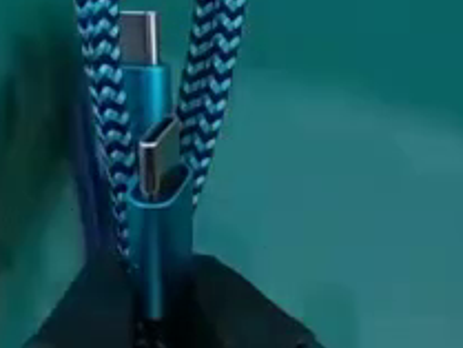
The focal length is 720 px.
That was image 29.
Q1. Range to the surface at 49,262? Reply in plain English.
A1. The surface at 49,262 lies at roughly 0.224 meters from the camera.

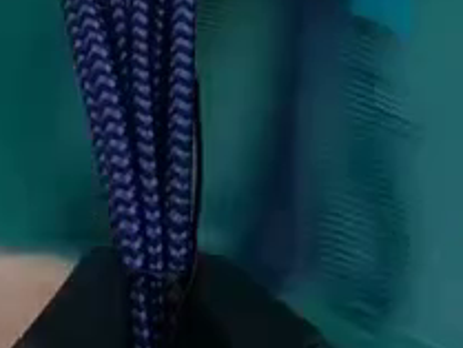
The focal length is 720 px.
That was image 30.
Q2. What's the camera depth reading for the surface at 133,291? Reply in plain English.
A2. In camera coordinates, the surface at 133,291 has a depth of 0.095 meters.

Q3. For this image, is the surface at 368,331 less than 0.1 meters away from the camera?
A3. no

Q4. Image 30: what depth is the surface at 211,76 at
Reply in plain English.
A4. Seen from the camera, the surface at 211,76 lies at a depth of 0.257 meters.

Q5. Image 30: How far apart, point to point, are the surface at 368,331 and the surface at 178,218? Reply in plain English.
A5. The segment joining the surface at 368,331 and the surface at 178,218 has a length of 0.171 meters.

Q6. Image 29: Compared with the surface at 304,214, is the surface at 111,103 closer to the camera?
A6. yes

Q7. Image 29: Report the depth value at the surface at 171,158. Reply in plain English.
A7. The camera sees the surface at 171,158 at a depth of 0.087 meters.

